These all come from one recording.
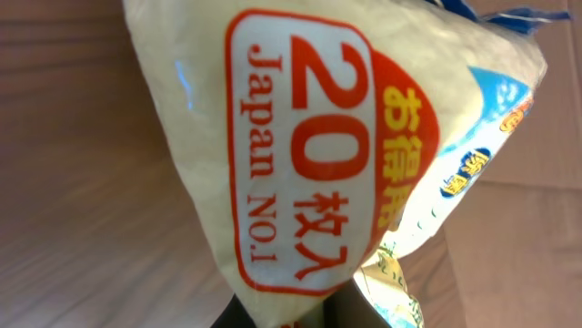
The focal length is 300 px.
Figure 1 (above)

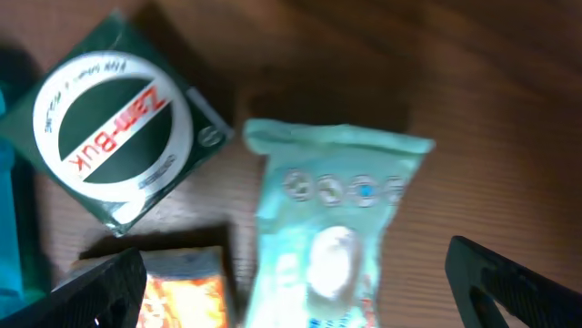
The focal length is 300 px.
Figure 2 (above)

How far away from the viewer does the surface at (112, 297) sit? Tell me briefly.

Approximately 0.074 m.

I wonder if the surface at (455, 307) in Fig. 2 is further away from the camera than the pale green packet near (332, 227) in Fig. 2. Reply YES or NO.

NO

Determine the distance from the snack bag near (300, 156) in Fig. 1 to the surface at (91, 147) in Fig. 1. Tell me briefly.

About 0.209 m.

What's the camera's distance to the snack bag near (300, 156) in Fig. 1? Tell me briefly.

Roughly 0.058 m.

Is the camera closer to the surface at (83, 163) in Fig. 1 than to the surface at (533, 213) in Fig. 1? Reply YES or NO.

YES

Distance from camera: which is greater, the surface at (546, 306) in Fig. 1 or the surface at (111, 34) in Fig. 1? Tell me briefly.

Farther: the surface at (546, 306) in Fig. 1

